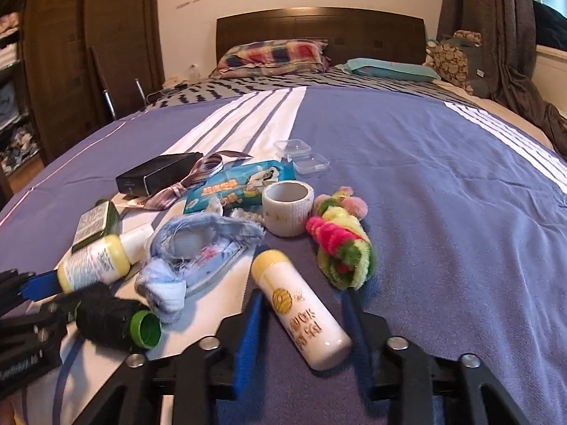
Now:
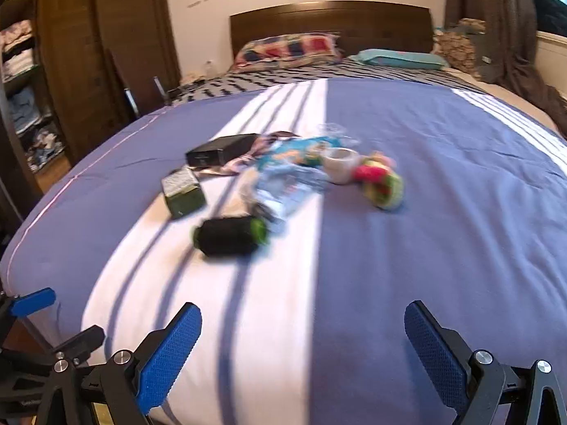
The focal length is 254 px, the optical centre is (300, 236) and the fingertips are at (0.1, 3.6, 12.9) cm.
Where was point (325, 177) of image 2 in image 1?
[259, 231]
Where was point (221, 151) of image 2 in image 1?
[147, 179]
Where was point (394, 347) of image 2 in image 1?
out of view
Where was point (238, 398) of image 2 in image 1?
out of view
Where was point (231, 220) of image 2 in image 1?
[112, 308]
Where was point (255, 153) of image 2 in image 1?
[189, 181]
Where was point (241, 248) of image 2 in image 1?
[123, 349]
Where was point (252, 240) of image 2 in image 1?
[133, 342]
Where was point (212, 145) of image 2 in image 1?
[147, 167]
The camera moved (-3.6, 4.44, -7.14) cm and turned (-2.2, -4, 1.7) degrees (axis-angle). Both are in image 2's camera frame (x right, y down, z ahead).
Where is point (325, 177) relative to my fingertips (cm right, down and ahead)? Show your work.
In image 1: (259, 231)
Lens distortion: small
Without the rotation = (259, 231) rotated by (2.2, 4, -1.7) degrees = (277, 222)
Disparity in x = 277 - 325 = -48 px
Pixels from centre = 277 - 300 = -23 px
Depth = (focal length × move right - pixels from centre × move ahead) / disparity = (254 × (-3.6) - (-23) × (-7.14)) / (-48) = (-914.4 - 164.22) / (-48) = -1078.62 / (-48) = 22.5 cm
Right of the camera ≈ 2.3 cm
Down from the camera ≈ -5.4 cm
From the fingertips = (right, down, depth) - fingertips = (2.3, -5.4, 22.5) - (0.1, 3.6, 12.9) = (2.2, -9.0, 9.6) cm
If I closed now, would that point be between the fingertips? no
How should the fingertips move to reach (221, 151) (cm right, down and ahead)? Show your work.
In image 1: (147, 179)
Lens distortion: too large to triangulate
Depth by eye ≈ 27.7 cm
Right of the camera ≈ -9.3 cm
Down from the camera ≈ -10.0 cm
From the fingertips = (right, down, depth) - fingertips = (-9.3, -10.0, 27.7) - (0.1, 3.6, 12.9) = (-9.4, -13.6, 14.8) cm
If I closed now, would that point be between the fingertips? no
